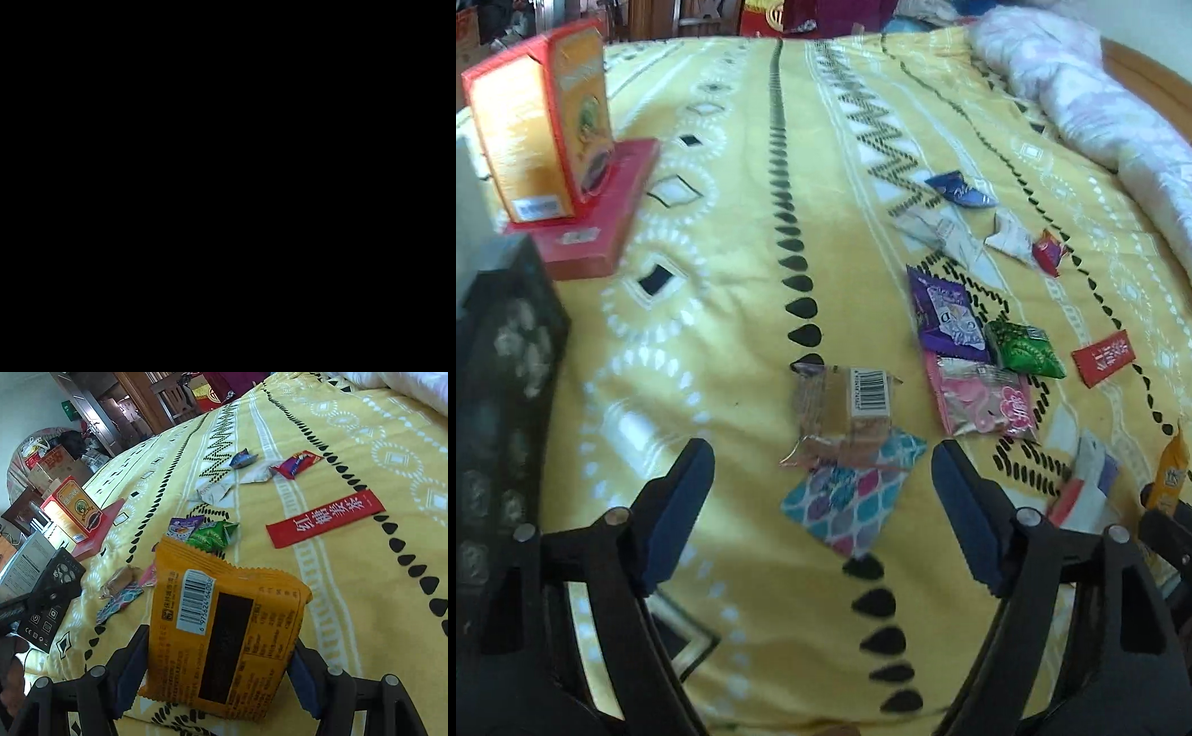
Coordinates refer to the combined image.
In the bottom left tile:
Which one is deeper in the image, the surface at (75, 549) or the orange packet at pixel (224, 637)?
surface at (75, 549)
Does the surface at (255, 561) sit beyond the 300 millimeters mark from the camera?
no
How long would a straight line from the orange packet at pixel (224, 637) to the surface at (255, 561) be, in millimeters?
110
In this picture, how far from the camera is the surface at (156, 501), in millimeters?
406
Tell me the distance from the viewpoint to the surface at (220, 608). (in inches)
3.5
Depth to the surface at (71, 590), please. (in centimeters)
31.1
